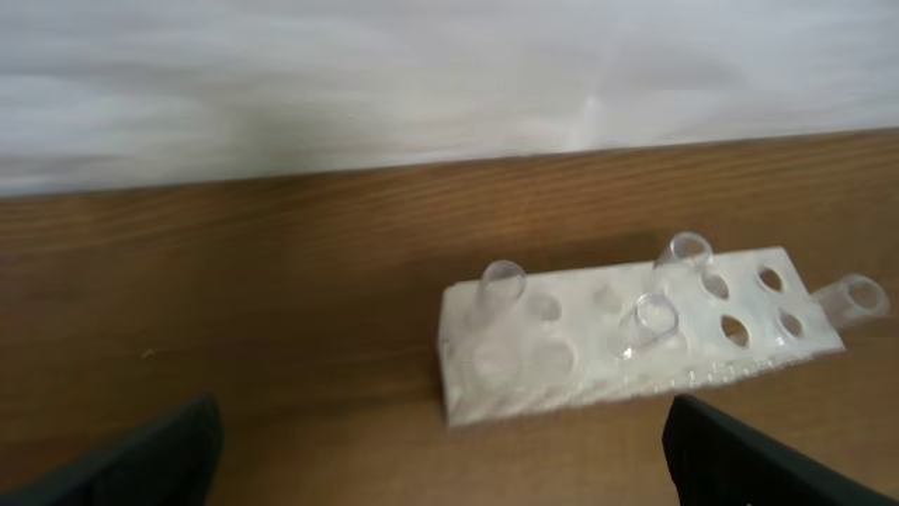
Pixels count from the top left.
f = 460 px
How much lateral travel brings the tool tip in line with the white test tube rack @ x=634, y=350 in mm? Roughly is fine. Use signs: + is right. 87
From the tips of the fingers, how far forward along the approach axis is the white test tube rack @ x=634, y=350 in mm? Roughly is fine. 100
